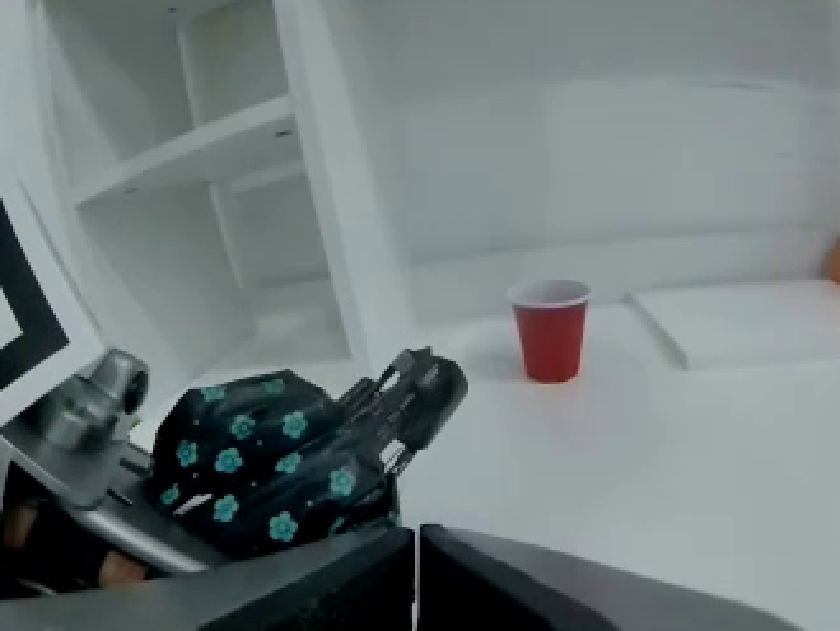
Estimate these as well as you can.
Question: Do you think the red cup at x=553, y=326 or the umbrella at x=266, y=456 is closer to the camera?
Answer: the umbrella

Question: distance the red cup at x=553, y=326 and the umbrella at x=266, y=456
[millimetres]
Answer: about 262mm

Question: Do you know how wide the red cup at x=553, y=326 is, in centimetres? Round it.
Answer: about 6cm

